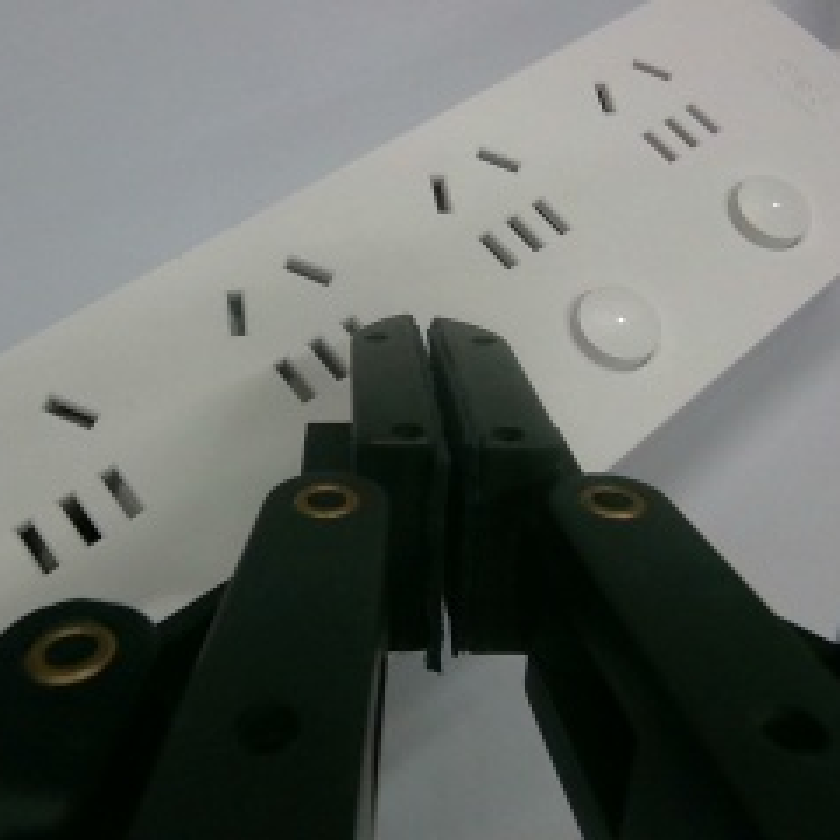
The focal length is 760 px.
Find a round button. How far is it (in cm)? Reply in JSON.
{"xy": [768, 201], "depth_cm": 14.3}
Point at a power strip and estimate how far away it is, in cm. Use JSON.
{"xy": [617, 215], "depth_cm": 14.0}
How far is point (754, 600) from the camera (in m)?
0.06
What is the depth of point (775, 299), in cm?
13.6
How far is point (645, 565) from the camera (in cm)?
6.7
